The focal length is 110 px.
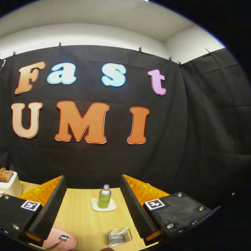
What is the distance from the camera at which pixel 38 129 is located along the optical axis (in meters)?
0.649

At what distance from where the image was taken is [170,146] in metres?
0.966

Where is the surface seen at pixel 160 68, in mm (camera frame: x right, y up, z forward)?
(380, 623, 947)

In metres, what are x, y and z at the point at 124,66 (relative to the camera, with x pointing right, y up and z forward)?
(0.028, 0.561, 0.841)

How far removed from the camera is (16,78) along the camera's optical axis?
1.823 feet

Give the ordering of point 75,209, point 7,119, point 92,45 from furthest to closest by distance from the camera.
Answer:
point 92,45
point 7,119
point 75,209

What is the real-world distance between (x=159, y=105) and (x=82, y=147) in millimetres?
723

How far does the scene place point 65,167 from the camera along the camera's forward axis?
2.361ft

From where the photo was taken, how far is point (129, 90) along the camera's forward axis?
846 mm

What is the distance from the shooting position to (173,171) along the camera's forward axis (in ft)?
3.242

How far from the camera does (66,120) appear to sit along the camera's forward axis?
709mm

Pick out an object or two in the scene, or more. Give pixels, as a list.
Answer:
- shiny spoon [61,239]
- wire cutlery holder [119,236]

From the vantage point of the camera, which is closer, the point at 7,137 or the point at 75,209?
the point at 75,209

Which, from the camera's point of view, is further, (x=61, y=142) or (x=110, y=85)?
(x=110, y=85)

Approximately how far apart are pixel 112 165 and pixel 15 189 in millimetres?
715

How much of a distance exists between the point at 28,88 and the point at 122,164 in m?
1.034

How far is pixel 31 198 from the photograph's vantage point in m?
0.053

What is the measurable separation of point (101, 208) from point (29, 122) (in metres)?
0.832
